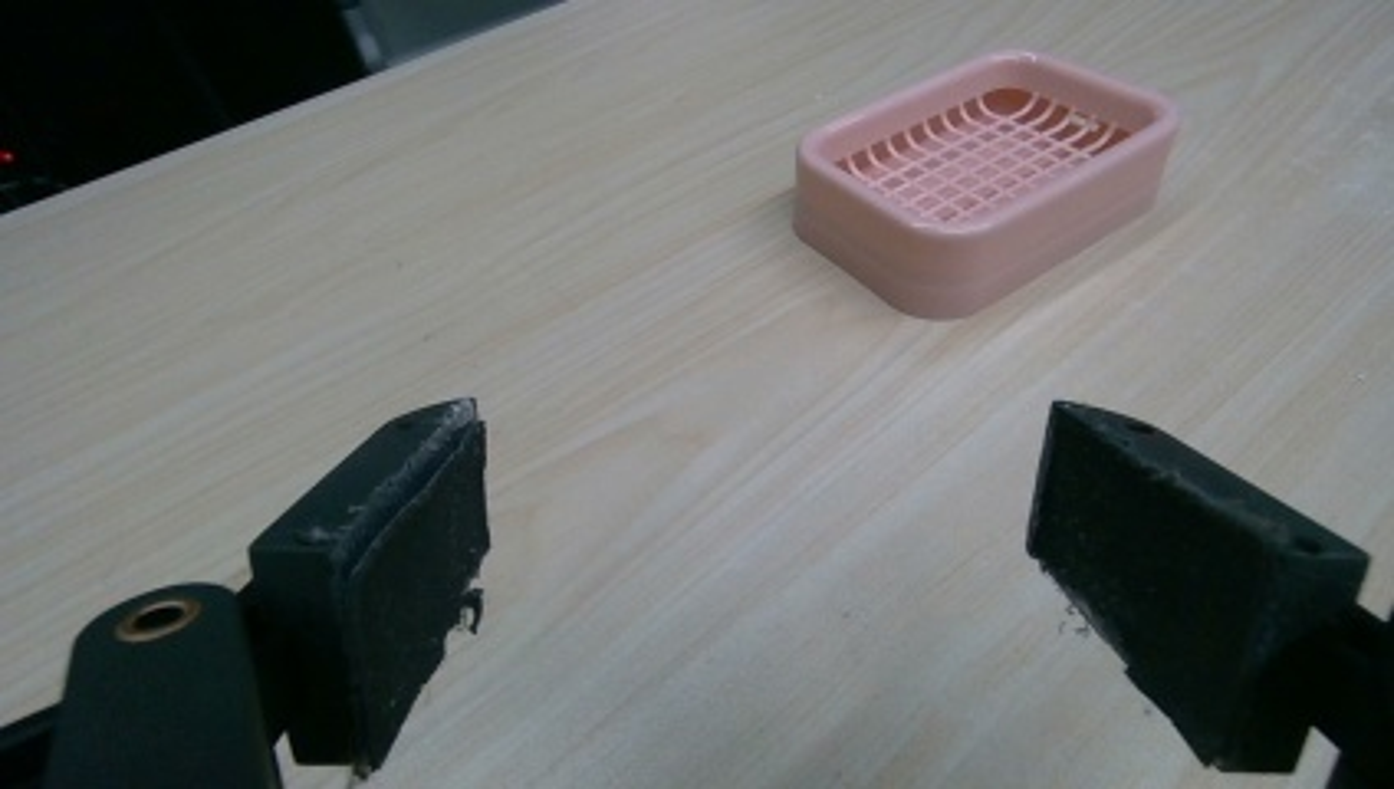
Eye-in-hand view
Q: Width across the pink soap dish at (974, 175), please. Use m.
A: 0.130 metres
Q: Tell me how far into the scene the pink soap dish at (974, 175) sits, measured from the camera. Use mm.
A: 269 millimetres
